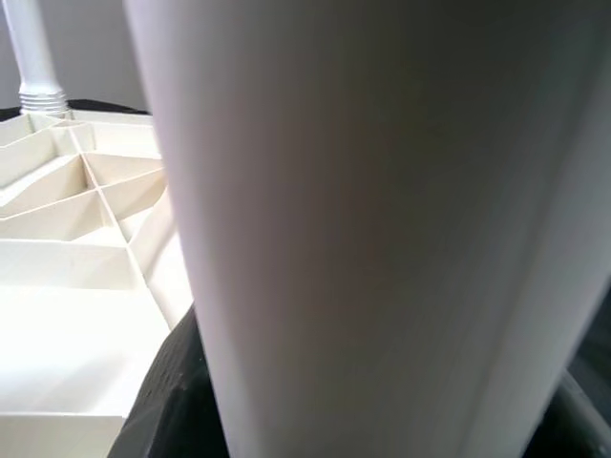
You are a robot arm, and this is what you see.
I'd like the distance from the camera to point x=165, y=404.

0.058 m

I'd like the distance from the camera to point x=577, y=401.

0.061 m

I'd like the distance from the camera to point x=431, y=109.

0.041 m

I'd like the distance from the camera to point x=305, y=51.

0.041 m

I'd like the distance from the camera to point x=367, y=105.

0.042 m

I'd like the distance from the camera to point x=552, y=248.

0.050 m

